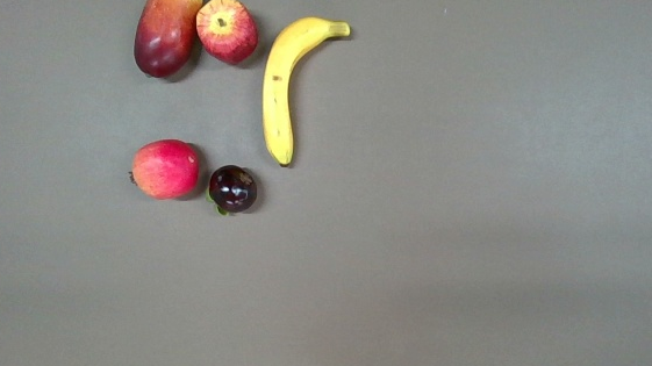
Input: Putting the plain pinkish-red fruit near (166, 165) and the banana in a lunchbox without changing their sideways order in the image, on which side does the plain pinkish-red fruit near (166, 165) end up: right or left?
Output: left
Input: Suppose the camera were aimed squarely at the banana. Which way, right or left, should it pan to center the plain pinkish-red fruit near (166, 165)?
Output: left
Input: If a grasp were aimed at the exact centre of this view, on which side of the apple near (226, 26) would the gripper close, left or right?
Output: right
